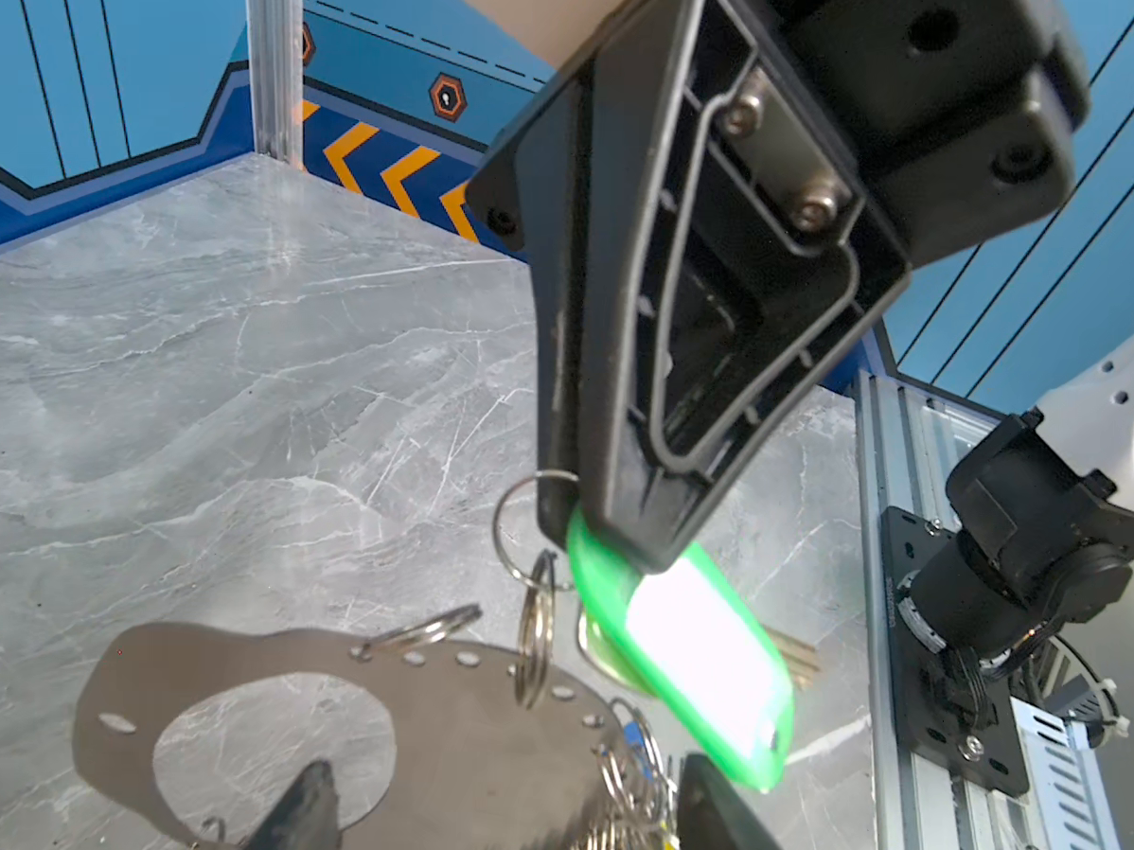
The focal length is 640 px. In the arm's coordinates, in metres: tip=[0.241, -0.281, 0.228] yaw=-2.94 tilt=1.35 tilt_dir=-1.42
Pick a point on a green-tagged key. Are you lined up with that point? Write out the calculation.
Green-tagged key: pixel (696, 662)
Spot straight below the gripper: below the picture
Error right in the picture ≈ 0.023 m
Error up in the picture ≈ 0.010 m
Picture right, in the arm's axes = (cos(yaw), sin(yaw)) = (cos(-2.94), sin(-2.94)) = (-0.980, -0.200)
Picture up, in the arm's axes = (-sin(yaw), cos(yaw)) = (0.200, -0.980)
Move = error right * picture right + error up * picture up = 0.023 * (-0.980, -0.200) + 0.010 * (0.200, -0.980) = (-0.021, -0.014) m
New position = tip + move = (0.241, -0.281) + (-0.021, -0.014) = (0.220, -0.295) m
Length of the move = sqrt((-0.021)^2 + (-0.014)^2) = 0.025 m
Lined up (within 0.02 m)? 0.025 >= 0.02, so no
